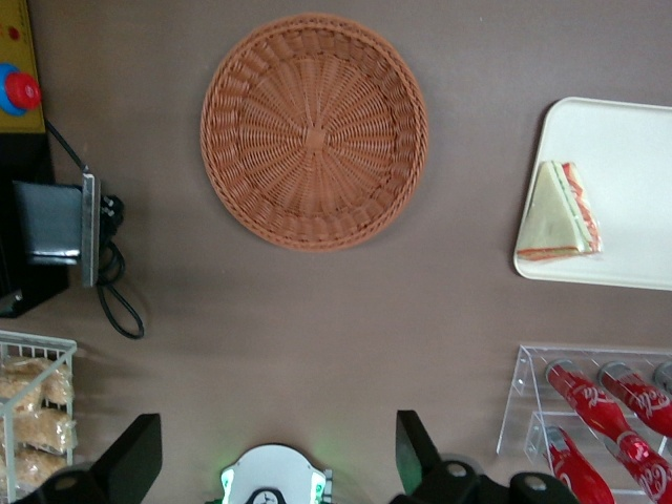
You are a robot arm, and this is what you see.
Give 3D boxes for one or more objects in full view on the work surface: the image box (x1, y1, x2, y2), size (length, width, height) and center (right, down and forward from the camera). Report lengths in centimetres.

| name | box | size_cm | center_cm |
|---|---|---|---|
| round wicker basket | [201, 14, 427, 251] | [28.5, 28.3, 5.7] | [-2.8, -15.0, 55.4] |

